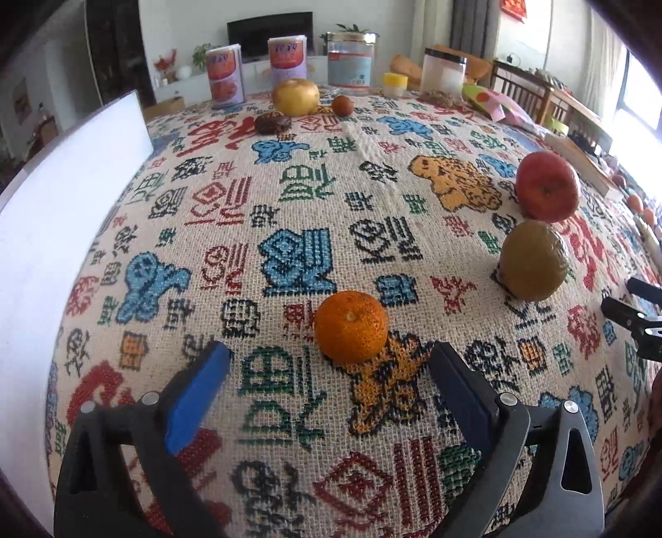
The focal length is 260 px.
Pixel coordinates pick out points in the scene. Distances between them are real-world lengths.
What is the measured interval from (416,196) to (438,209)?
0.79 inches

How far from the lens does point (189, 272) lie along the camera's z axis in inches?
5.63

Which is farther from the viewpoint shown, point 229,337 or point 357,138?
point 357,138

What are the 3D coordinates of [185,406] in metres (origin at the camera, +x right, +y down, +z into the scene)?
(-0.048, 0.045, 0.069)

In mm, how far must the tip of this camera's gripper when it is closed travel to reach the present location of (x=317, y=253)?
51

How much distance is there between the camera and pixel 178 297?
5.19 inches

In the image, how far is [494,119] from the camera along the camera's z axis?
343 mm

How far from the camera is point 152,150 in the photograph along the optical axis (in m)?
0.264

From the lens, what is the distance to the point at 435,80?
0.349 meters

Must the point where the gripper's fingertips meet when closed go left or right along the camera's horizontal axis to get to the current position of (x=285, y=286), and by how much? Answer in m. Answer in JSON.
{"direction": "left", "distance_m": 0.023}

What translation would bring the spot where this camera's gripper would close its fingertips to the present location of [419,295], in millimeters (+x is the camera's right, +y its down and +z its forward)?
(50, -23, 1)

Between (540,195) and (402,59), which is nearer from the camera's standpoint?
(540,195)

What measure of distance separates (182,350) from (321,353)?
0.237ft

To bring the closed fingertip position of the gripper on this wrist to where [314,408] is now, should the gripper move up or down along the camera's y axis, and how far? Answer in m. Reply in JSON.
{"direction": "down", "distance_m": 0.023}

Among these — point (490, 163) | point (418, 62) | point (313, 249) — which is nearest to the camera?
point (313, 249)

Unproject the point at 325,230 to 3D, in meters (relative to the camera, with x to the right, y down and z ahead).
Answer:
(-0.001, -0.028, 0.163)

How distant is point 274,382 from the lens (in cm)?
10.6

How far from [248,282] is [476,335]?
0.422 ft

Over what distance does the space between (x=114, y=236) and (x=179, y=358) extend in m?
0.148

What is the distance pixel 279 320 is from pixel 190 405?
6.2cm

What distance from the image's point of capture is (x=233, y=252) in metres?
0.152

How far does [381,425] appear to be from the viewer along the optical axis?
9.4cm

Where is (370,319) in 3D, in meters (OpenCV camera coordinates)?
(0.017, 0.018, 0.101)

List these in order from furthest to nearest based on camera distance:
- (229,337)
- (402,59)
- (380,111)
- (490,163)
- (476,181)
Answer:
1. (402,59)
2. (380,111)
3. (490,163)
4. (476,181)
5. (229,337)

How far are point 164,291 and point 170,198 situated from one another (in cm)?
10.7

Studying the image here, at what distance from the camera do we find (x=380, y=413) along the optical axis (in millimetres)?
97

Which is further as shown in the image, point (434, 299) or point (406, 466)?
point (434, 299)
